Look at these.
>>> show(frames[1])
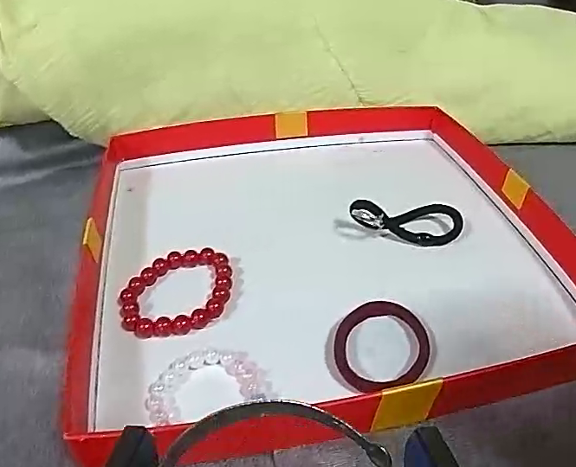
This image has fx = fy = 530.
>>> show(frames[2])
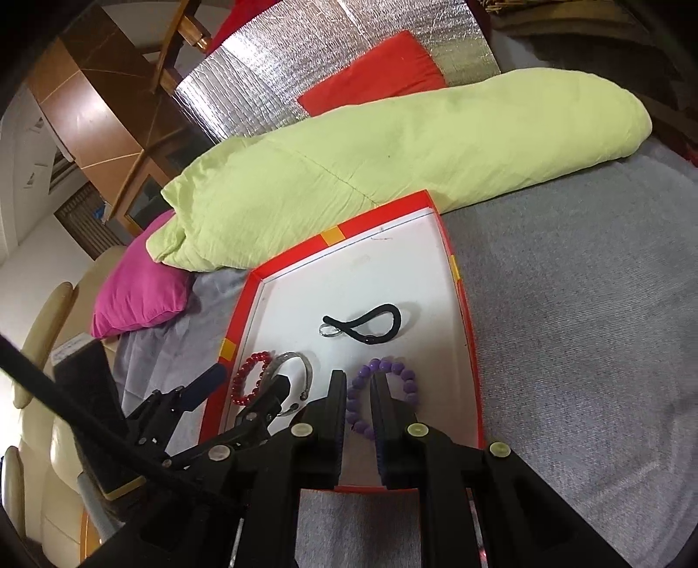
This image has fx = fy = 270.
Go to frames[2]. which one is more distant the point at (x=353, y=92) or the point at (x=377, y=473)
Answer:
The point at (x=353, y=92)
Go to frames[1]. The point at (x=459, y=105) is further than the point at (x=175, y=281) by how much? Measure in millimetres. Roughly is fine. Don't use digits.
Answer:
One hundred forty-three millimetres
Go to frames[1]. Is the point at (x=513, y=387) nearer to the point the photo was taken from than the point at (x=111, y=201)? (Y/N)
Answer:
Y
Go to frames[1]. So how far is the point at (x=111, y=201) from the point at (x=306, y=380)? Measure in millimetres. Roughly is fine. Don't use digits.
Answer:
One hundred ninety-nine millimetres
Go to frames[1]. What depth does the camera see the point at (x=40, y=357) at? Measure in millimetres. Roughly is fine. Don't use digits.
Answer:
Two hundred forty-five millimetres
